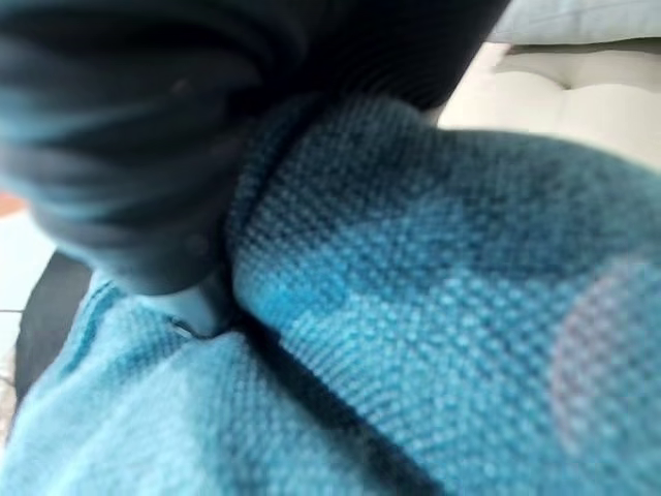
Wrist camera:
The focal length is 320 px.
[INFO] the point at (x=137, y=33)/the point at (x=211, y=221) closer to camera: The point at (x=137, y=33).
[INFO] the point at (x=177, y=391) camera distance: 6.4 centimeters.
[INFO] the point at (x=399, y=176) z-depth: 5.5 centimeters.
